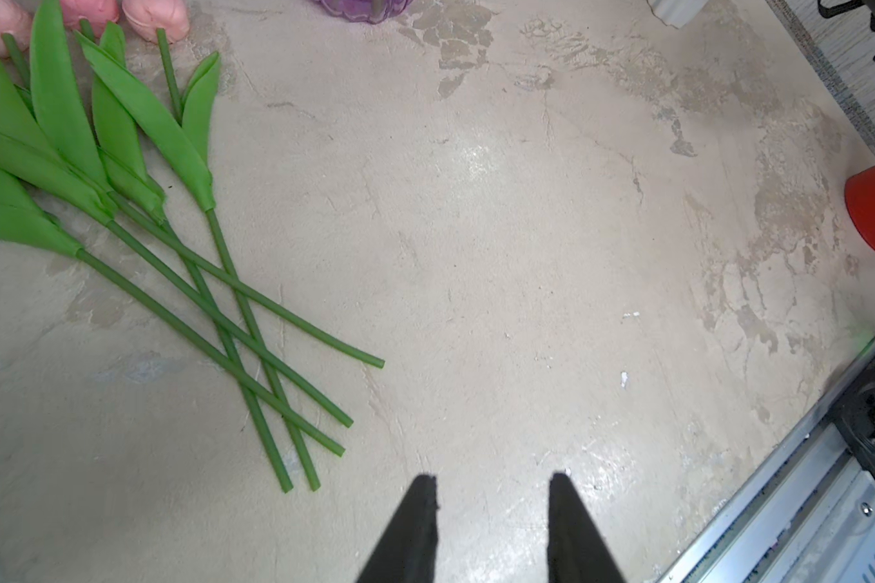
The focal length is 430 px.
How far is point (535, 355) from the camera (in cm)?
30.9
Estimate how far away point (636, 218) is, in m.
0.387
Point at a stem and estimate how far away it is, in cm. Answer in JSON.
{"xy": [85, 256], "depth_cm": 23.5}
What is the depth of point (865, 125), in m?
0.606
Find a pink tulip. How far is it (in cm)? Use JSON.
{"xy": [153, 4], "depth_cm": 27.5}
